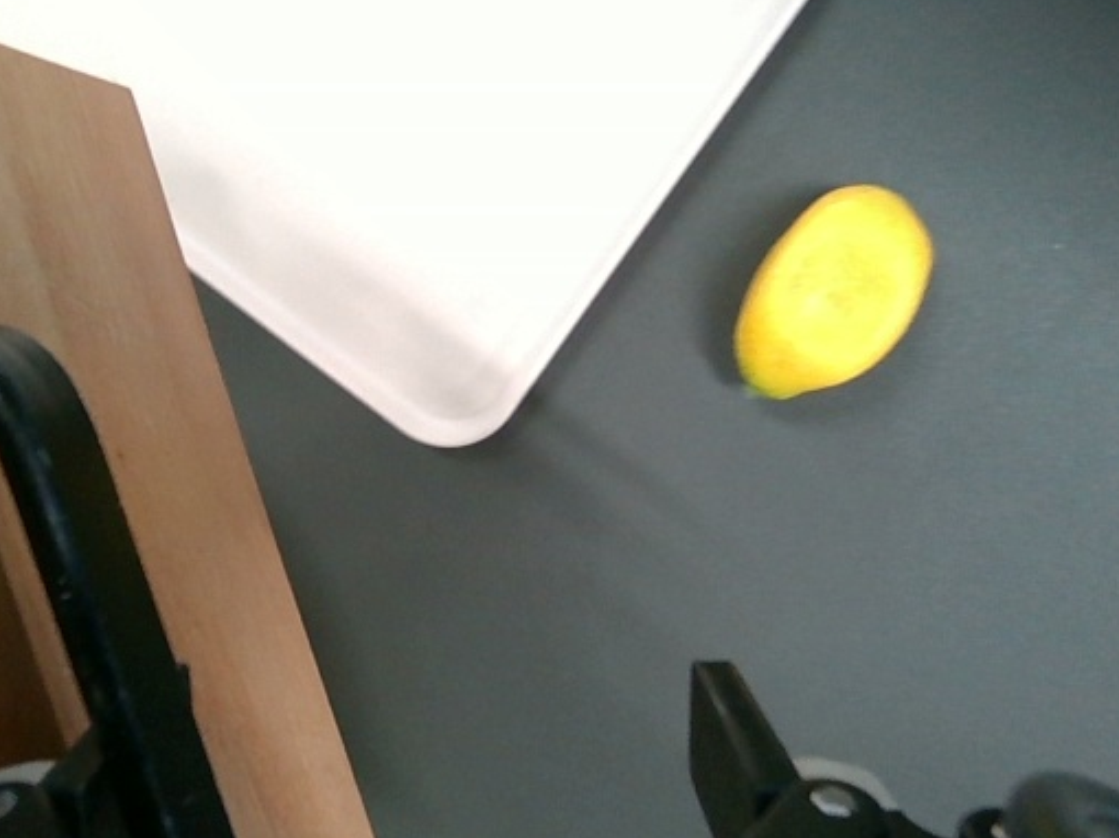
Suppose the lemon at (832, 290) leans over sideways onto the black handle at (58, 521). Which side of the lemon at (832, 290) should be propped, left or right, camera's view?
left
For a vector drawn from the black handle at (58, 521) to the lemon at (832, 290) in image coordinates, does its horizontal component point right or left?
right
Imagine arms parked at each side of the frame. Which arm, left or right, would need to stretch more to reach the pale tray at (367, 77)?
right
